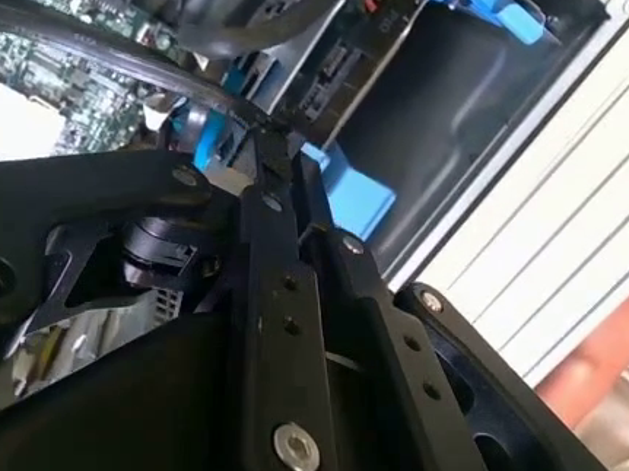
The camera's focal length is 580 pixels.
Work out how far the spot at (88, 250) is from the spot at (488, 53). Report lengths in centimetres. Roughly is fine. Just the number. 19
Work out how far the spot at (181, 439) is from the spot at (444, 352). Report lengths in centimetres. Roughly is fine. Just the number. 6
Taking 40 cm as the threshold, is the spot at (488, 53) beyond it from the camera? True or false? false
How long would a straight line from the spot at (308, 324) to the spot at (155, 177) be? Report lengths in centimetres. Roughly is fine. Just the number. 4
